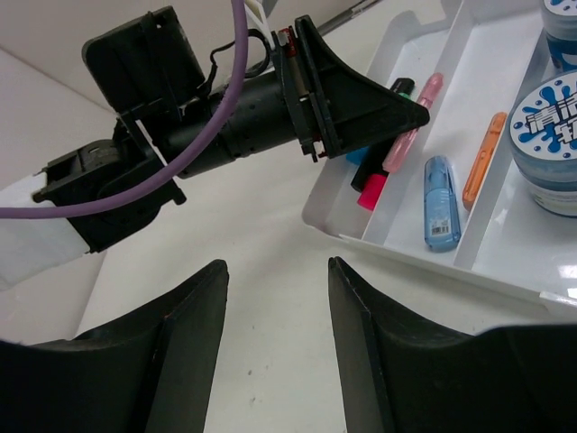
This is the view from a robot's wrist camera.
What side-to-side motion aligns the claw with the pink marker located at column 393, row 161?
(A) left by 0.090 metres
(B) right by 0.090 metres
(B) right by 0.090 metres
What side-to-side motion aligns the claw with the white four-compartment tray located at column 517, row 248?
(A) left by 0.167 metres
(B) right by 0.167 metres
(B) right by 0.167 metres
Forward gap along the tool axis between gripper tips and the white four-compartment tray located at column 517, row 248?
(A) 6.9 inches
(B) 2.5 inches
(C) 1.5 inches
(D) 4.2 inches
(B) 2.5 inches
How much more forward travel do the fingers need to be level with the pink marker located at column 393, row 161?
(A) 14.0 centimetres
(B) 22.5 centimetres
(A) 14.0 centimetres
